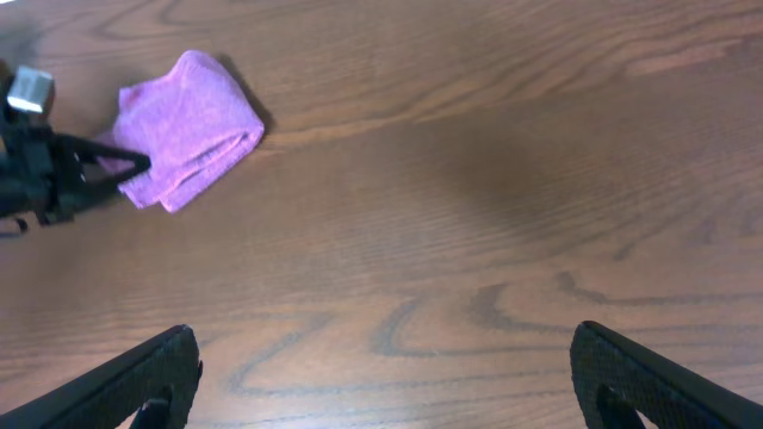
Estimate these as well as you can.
**Question:** What left-right shift would put the TCP in line with the purple cloth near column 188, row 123 in centimeters? Digits only. Use signs: + is right.
**Answer:** -20.0

**Question:** Range to the purple cloth in centimeters? Digits only.
**Answer:** 40.2

